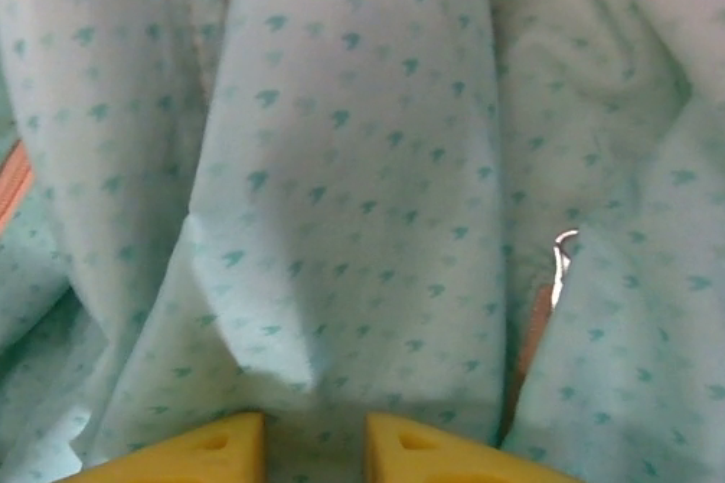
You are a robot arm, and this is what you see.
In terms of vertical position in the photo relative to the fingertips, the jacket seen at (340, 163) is further up.
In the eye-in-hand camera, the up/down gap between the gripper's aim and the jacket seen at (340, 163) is 4.4 cm up.
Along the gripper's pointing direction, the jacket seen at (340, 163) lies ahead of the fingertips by 1.1 cm.
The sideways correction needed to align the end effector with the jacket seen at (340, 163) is 0.4 cm to the right.
